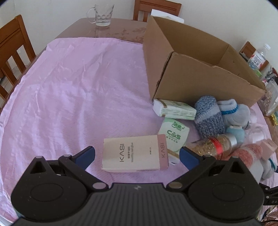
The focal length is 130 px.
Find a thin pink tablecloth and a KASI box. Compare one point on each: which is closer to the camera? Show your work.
Thin pink tablecloth: pixel (73, 97), depth ≈ 20.7 cm
KASI box: pixel (134, 153), depth ≈ 12.8 cm
Comparison: 12.8 < 20.7
Answer: KASI box
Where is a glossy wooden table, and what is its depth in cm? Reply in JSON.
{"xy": [121, 27], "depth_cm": 43.1}
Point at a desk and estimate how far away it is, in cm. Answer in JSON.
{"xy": [69, 87], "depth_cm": 21.7}
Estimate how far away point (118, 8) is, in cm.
79.1
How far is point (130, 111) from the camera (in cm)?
21.6
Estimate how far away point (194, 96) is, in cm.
21.5
